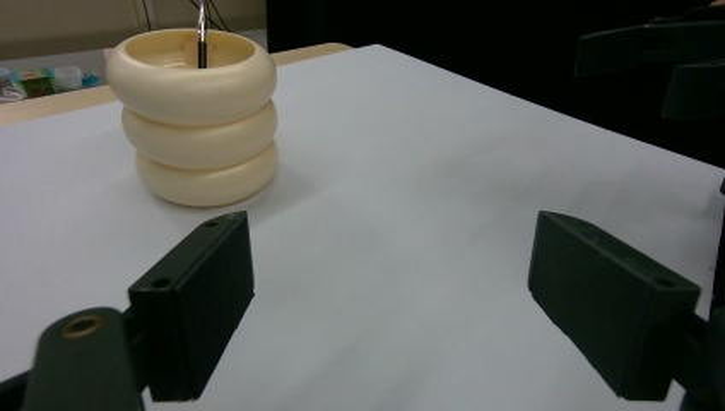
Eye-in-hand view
Query: How much distance separates the camera from point (35,29)?
A: 703 millimetres
B: 1267 millimetres
Result: B
Query: Farther one, point (577,285) or point (325,357)?
A: point (325,357)
B: point (577,285)
Result: A
Query: Nearer to camera: point (506,172), or point (65,307)?
A: point (65,307)
B: point (506,172)
Result: A
